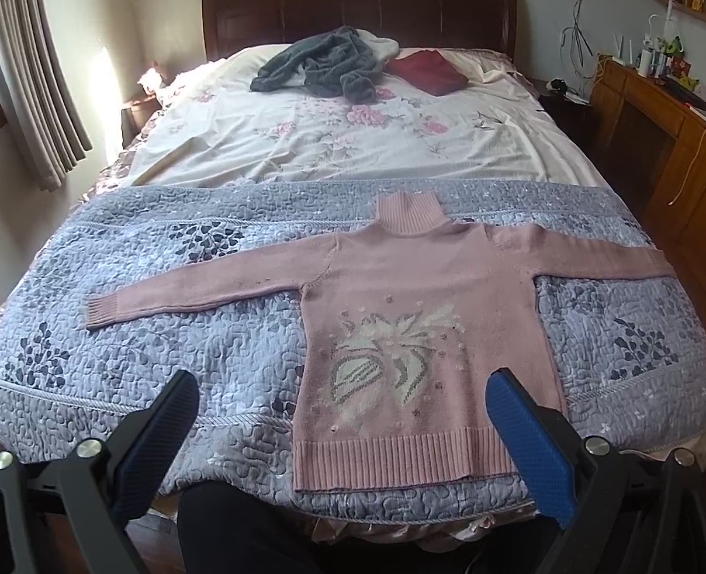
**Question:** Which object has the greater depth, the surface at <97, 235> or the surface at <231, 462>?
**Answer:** surface at <97, 235>

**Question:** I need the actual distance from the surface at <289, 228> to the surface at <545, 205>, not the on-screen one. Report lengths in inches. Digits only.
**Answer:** 26.3

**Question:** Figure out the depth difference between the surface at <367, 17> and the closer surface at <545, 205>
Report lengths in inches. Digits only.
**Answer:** 28.3

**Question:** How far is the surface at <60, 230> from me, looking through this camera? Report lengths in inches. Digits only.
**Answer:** 29.8

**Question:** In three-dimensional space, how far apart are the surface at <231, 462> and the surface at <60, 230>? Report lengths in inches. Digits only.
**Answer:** 32.8

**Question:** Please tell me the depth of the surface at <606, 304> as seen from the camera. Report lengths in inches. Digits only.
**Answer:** 24.5

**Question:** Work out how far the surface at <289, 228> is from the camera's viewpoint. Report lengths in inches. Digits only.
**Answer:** 32.5

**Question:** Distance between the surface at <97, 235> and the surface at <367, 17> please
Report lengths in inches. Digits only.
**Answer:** 68.2

